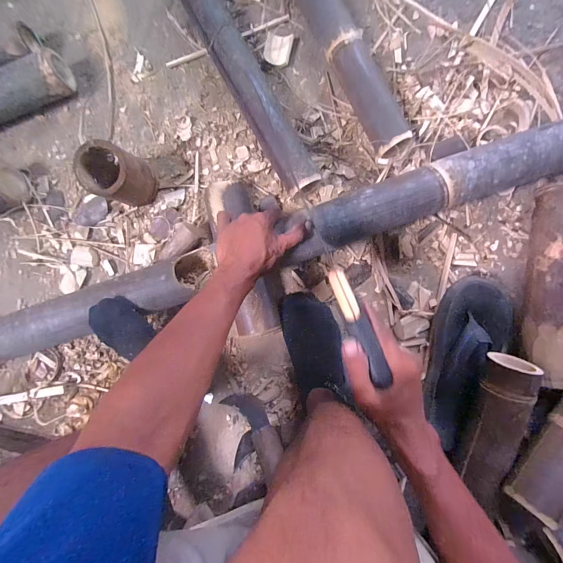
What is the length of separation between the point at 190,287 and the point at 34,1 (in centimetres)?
66.1

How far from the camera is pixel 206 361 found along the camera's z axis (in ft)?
1.038

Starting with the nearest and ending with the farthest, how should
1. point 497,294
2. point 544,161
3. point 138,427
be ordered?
point 138,427, point 544,161, point 497,294

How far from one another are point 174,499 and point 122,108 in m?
0.761

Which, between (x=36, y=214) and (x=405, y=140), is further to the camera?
(x=36, y=214)

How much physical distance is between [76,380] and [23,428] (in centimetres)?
14.0

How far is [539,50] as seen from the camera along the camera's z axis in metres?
0.522

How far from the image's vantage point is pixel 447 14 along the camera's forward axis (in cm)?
55.2

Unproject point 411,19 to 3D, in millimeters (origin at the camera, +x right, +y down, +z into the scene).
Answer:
(238, -479, 549)

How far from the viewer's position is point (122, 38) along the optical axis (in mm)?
587

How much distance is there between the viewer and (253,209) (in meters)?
0.570

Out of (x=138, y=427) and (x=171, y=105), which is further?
(x=171, y=105)

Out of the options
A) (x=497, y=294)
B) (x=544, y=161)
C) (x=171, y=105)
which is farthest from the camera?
(x=171, y=105)

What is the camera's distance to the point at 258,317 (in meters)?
0.519

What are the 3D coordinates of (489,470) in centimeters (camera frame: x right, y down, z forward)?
(30.8, 28.0, 44.4)

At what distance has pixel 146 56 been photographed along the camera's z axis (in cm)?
58.4

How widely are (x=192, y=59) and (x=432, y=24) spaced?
449mm

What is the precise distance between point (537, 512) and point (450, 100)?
0.641m

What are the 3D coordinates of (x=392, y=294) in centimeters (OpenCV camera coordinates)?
(19.9, 2.2, 53.5)

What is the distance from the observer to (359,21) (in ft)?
1.852

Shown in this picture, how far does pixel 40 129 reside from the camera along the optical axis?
59.5cm

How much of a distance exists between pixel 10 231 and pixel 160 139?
34.8 centimetres
